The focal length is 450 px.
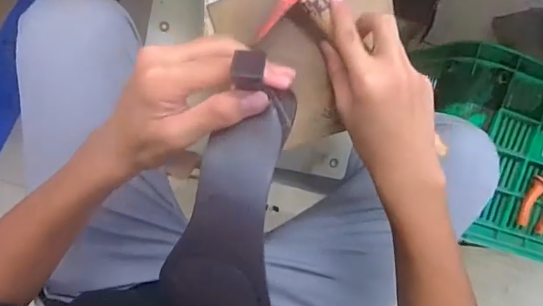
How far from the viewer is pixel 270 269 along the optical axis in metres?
0.593

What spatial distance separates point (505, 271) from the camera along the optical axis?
4.654ft

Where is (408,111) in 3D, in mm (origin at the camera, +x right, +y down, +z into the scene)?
(109, -33, 367)

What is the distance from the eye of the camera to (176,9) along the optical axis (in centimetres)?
52.4

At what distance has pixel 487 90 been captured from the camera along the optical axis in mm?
730

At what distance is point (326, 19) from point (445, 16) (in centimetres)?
114.6

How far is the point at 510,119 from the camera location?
0.742 m

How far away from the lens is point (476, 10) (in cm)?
133.3

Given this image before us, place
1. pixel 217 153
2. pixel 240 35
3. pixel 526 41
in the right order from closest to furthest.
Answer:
pixel 217 153
pixel 240 35
pixel 526 41

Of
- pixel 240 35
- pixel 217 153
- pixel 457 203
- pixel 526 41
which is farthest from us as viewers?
pixel 526 41

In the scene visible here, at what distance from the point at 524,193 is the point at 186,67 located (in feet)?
2.232

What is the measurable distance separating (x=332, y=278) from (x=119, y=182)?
0.371 metres

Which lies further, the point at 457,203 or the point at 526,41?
the point at 526,41

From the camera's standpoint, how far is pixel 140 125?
11.21 inches

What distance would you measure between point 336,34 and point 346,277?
34.4cm

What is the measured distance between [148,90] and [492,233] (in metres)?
0.690

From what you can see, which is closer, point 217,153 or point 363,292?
point 217,153

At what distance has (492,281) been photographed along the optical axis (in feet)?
4.690

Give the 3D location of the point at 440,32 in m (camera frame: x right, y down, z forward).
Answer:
(0.517, -0.372, 1.409)

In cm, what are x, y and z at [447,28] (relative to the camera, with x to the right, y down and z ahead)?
(53.3, -38.1, 139.1)

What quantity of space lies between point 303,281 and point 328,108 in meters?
0.279

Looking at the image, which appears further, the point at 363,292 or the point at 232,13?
the point at 363,292

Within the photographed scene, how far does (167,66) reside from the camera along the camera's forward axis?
0.269 metres
